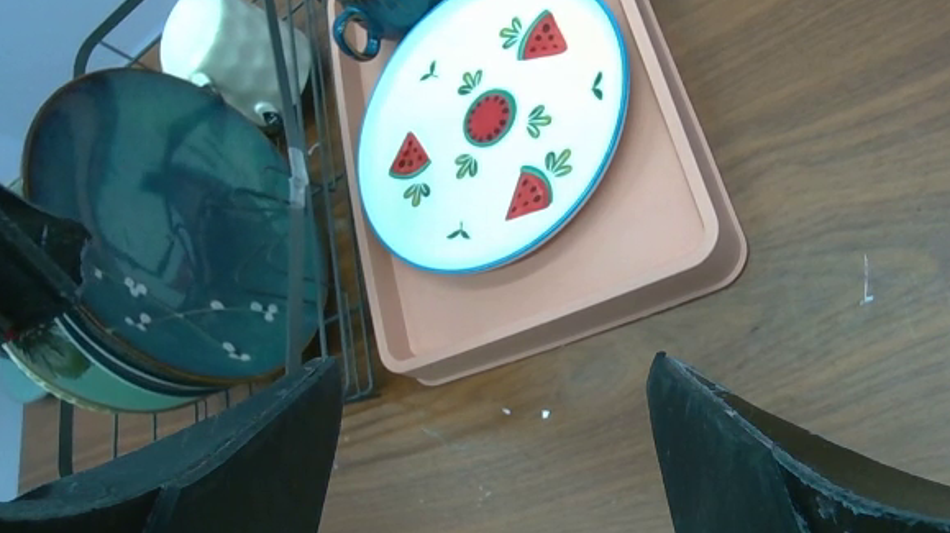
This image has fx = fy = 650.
forward gap from fingertips along the approach axis to the dish rack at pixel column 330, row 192 (cm)	32.2
distance, fingertips to the plate at pixel column 497, row 104 (cm)	30.5
lateral correction for the dish rack	left
